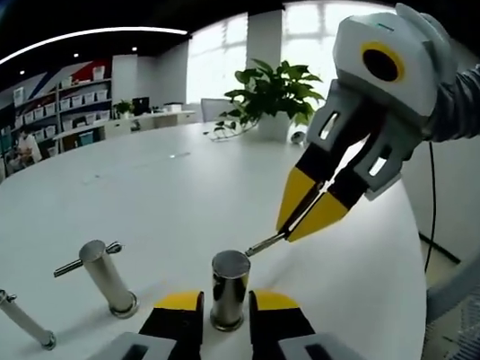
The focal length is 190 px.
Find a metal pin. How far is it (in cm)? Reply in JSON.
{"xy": [231, 264], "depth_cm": 9.4}
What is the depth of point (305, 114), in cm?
67.0
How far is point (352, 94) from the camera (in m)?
0.098
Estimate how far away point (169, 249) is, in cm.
19.1
